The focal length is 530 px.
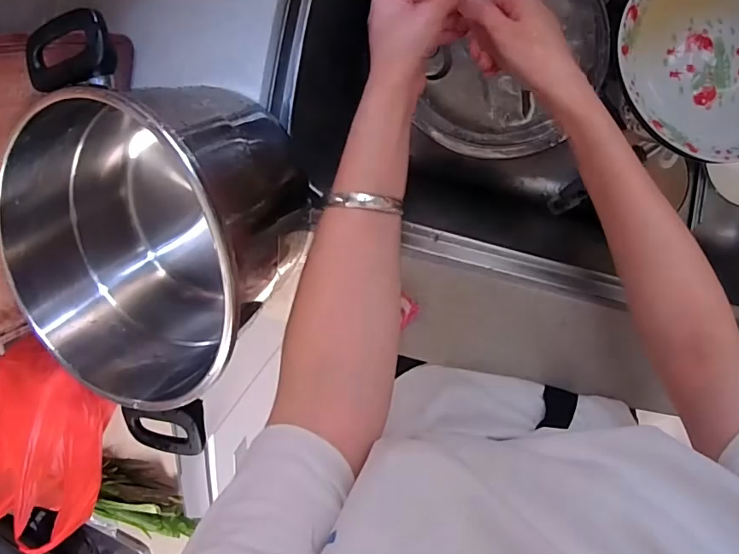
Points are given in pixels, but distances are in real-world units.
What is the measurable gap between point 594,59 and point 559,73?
0.21 metres

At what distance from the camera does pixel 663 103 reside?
40.7 centimetres

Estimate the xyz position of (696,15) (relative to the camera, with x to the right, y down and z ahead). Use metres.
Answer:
(0.304, -0.247, 0.379)

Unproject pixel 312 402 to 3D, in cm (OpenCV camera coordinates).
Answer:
(-3.5, 7.4, 30.5)

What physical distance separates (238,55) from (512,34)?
0.765 feet

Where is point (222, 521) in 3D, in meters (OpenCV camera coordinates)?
(-0.076, 0.122, 0.235)

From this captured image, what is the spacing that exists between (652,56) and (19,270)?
0.59 metres

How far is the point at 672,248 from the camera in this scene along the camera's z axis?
1.044ft

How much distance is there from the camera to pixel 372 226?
340mm

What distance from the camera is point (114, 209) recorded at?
1.543 ft

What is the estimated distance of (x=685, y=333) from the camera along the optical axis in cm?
30.8

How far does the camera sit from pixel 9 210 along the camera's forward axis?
1.141ft

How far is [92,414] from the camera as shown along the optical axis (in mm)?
526

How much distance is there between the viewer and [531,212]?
2.279ft

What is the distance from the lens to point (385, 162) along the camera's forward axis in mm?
355

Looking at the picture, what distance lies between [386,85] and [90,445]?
1.602ft
